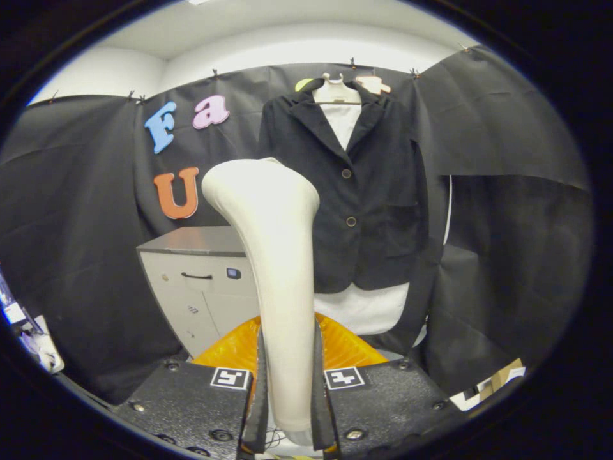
When the low grey cabinet @ 191,288 and pixel 437,156 are compared by camera distance, the farther is pixel 437,156.
The estimated depth of pixel 188,183 from the camera is ninety-four centimetres.
The distance separating the white garment @ 364,310 and the dark jacket @ 382,204 is roughly thirty-one centimetres.
Seen from the camera, the white garment @ 364,310 lies at a depth of forty-nine centimetres.
Along the camera's viewing axis, the dark jacket @ 382,204 is forty-six centimetres out.
Relative to the camera, pixel 322,381 sits at a depth of six centimetres.
